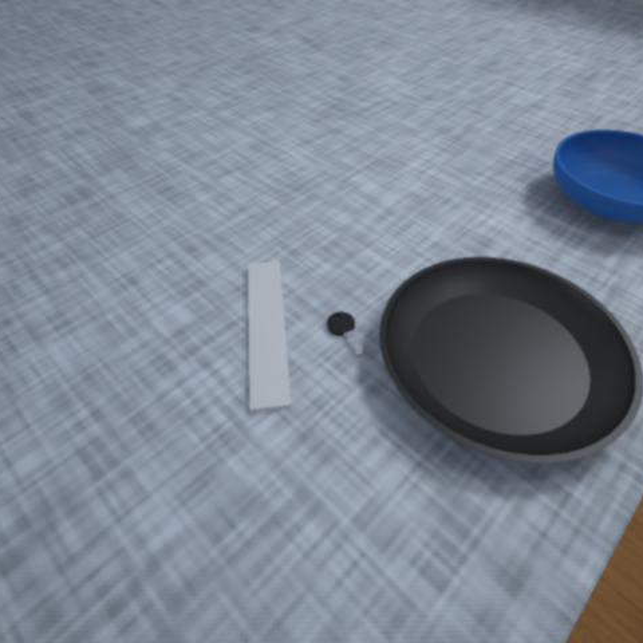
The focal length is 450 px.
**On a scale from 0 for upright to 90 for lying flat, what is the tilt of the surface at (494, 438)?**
58 deg

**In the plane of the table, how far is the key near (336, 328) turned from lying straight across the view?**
75 deg

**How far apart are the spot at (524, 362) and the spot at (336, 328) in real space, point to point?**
12.8 cm

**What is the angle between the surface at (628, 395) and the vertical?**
38 deg

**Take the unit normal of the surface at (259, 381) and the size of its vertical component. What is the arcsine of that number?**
90 deg

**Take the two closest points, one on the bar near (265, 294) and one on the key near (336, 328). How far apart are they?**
3.0 cm

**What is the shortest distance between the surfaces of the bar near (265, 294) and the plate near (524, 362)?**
6.2 cm

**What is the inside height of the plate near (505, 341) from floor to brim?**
1.6 cm

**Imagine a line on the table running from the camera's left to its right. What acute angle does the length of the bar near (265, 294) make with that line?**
84 deg

